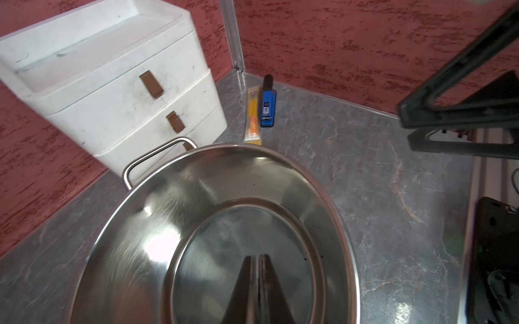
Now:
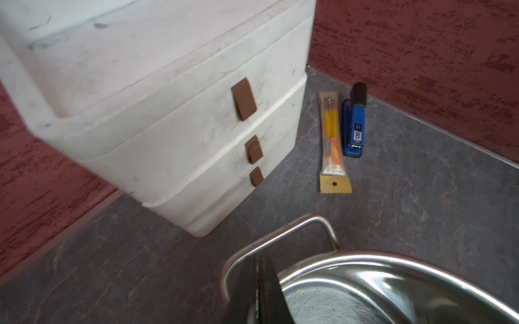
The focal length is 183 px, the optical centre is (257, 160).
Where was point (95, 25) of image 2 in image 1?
[57, 55]
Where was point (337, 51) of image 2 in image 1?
[261, 57]
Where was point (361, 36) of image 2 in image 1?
[271, 43]
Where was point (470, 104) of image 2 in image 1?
[349, 77]
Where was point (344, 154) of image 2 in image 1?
[261, 126]
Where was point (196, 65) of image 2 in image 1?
[108, 62]
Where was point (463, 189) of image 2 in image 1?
[342, 133]
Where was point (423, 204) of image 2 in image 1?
[313, 147]
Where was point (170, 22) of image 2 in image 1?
[103, 47]
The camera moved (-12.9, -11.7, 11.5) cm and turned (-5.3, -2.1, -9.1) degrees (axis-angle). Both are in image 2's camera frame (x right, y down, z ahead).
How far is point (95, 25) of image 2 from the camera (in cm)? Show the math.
Match in image 1: (57, 55)
Lens distortion: small, but non-square pixels can throw off triangulation
Depth ≈ 19.5 cm
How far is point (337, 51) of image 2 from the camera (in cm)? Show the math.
Match in image 1: (261, 57)
Lens distortion: small, but non-square pixels can throw off triangulation
Depth ≈ 52.0 cm
